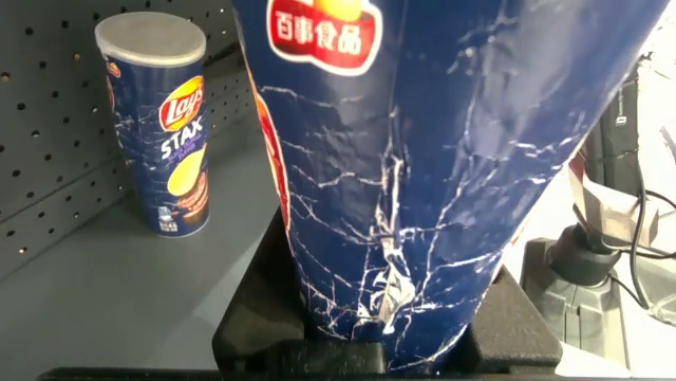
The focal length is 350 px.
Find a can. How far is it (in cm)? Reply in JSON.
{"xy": [151, 42], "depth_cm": 23.6}
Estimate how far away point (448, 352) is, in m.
0.07
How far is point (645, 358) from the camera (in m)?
0.43
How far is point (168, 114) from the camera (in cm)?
26.0
